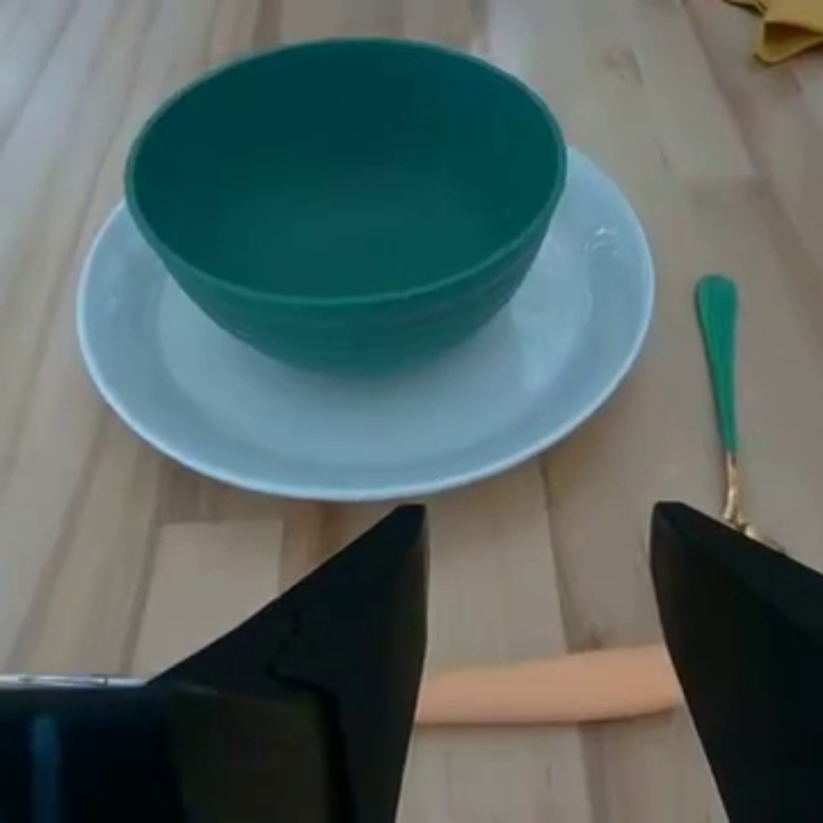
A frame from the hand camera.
Teleop check: in the wrist view, should I jog up or down to line up with the bowl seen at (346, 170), and how far? Tell me briefly. Target offset 4.8 cm up.
lateral delta fingertips to the bowl
Tell me briefly. Around 7.0 cm to the left.
Which is more near to the fingers, the teal handle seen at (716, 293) or the plate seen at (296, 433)? Answer in a sentence. Pretty sure it's the plate.
How far forward of the tool tip is the bowl, along the tool axis? Answer in a sentence. The bowl is 24.2 cm ahead.
